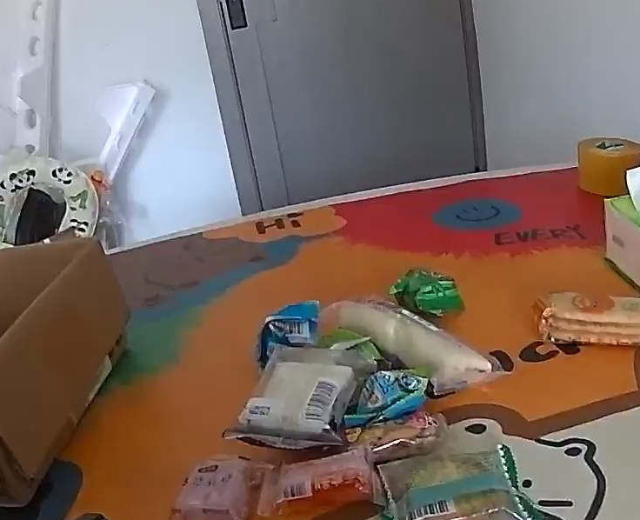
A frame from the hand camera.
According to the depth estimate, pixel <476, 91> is 2.17 m from the camera.
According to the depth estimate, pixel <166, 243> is 0.75 m from the camera.
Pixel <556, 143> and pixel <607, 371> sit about 1.42 m from each other.
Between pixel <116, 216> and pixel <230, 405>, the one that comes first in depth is pixel <230, 405>.
